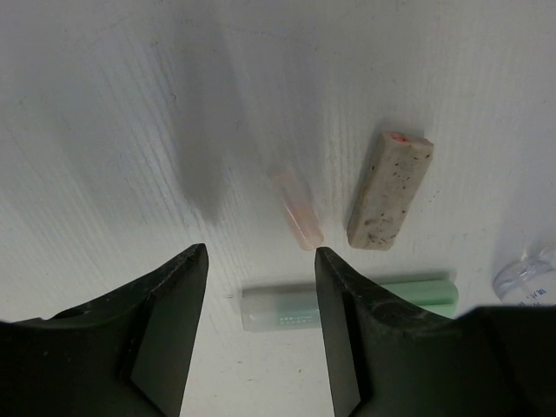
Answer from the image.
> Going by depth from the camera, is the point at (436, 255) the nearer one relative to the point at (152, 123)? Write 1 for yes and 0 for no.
0
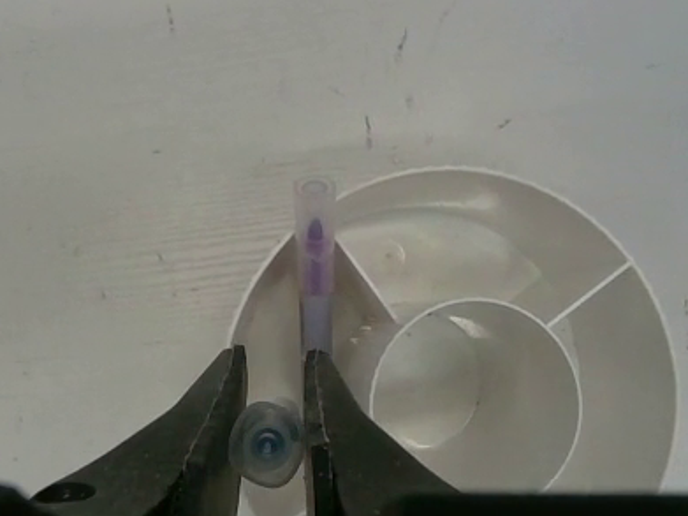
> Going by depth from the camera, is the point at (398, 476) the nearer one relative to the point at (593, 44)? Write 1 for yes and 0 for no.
1
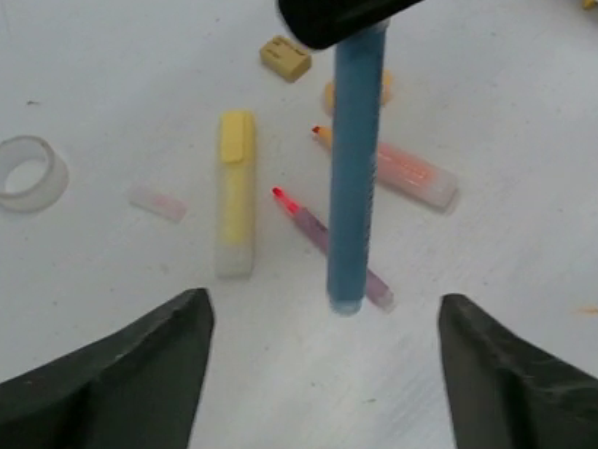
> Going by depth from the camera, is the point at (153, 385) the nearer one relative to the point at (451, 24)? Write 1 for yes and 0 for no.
1
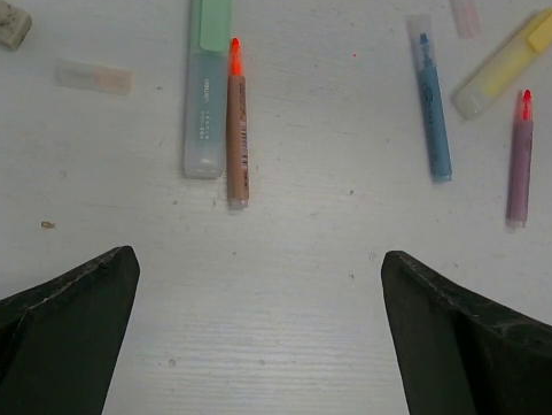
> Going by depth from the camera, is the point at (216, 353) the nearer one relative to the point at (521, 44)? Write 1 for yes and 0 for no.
1
